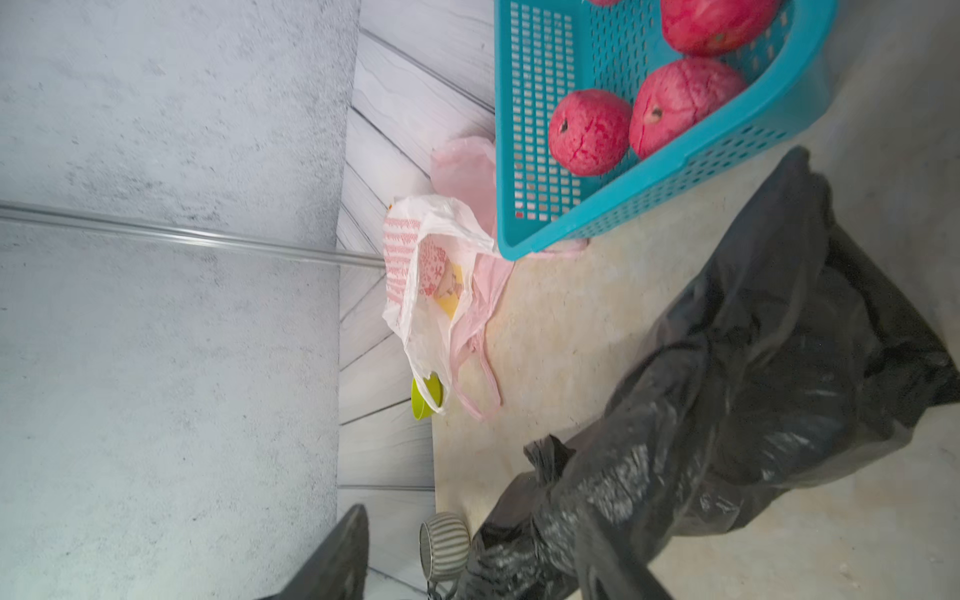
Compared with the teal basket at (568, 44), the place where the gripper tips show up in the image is lower.
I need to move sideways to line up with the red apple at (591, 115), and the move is 9.8 cm to the right.
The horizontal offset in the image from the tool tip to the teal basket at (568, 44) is 10.1 cm to the right.
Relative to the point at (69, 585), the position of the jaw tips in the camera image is higher.
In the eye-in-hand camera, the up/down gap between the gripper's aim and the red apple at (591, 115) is 10.3 cm up.
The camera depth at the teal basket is 37.2 cm.
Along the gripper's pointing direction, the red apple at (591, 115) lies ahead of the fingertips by 26.7 cm.
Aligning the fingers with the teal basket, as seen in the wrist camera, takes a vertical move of 17.4 cm up.
